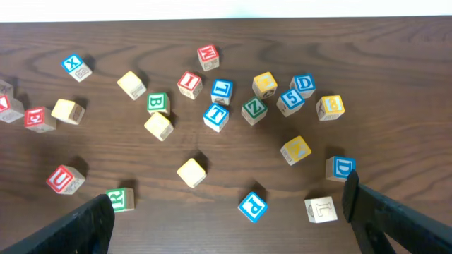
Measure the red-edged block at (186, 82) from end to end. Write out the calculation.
Physical size ≈ 3.8 cm
Edges: (179, 79), (200, 90)
Size in the image = √((200 - 179)² + (90 - 79)²) = 24 px
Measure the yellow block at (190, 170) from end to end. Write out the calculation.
Physical size ≈ 3.3 cm
Edges: (184, 164), (200, 182)
Size in the image = √((200 - 184)² + (182 - 164)²) = 24 px
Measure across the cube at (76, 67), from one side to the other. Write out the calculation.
Physical size ≈ 3.1 cm
Edges: (69, 74), (83, 62)
Size in the image = √((83 - 69)² + (74 - 62)²) = 18 px
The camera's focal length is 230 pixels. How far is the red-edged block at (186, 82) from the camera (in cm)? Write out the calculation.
Distance from the camera = focal length · physical size / size in the image = 230 · 3.8 / 24 = 36.4 cm
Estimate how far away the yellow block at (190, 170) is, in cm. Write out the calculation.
Distance from the camera = focal length · physical size / size in the image = 230 · 3.3 / 24 = 31.6 cm
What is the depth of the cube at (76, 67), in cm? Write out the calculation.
Distance from the camera = focal length · physical size / size in the image = 230 · 3.1 / 18 = 39.6 cm
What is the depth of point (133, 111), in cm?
39.5
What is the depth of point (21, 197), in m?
0.35
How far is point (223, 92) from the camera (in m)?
0.37
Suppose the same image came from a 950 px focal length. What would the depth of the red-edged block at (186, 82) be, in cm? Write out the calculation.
Distance from the camera = focal length · physical size / size in the image = 950 · 3.8 / 24 = 150.4 cm
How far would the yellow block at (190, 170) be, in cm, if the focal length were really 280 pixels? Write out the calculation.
Distance from the camera = focal length · physical size / size in the image = 280 · 3.3 / 24 = 38.5 cm
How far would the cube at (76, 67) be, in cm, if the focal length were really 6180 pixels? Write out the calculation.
Distance from the camera = focal length · physical size / size in the image = 6180 · 3.1 / 18 = 1064.3 cm
